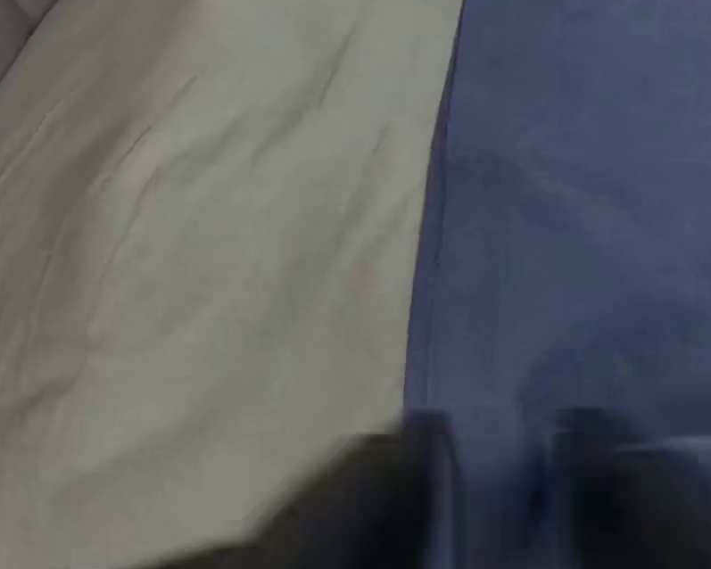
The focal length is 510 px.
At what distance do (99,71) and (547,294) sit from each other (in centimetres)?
29.1

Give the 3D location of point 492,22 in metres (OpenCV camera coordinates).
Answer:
(0.056, -0.115, 0.196)

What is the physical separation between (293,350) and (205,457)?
4.9 centimetres

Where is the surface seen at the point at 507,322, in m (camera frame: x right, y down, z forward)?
(0.045, 0.012, 0.149)

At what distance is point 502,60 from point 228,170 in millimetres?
123

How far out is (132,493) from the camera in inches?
6.76

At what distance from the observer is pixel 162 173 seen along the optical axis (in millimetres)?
222

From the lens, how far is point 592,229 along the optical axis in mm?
150

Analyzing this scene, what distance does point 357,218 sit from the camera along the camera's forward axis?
18.0 cm

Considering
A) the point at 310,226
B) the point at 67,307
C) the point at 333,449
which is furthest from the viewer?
the point at 67,307

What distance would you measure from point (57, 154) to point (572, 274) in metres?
0.28

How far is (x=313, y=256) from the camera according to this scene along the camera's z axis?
18.1 cm

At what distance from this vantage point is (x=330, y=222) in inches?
7.23

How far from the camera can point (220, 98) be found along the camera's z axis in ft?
0.75

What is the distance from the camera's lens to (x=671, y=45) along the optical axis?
0.17m

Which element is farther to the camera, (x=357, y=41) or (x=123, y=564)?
(x=357, y=41)

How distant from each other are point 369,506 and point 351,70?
0.18 m

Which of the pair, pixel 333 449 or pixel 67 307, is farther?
pixel 67 307

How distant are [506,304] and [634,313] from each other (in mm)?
40

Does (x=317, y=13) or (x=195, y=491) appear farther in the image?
(x=317, y=13)

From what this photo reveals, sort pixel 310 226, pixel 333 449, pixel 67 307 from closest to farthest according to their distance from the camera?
pixel 333 449 → pixel 310 226 → pixel 67 307

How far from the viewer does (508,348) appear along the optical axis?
0.478 ft

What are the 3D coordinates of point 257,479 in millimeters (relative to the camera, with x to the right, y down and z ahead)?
(-34, 63, 159)
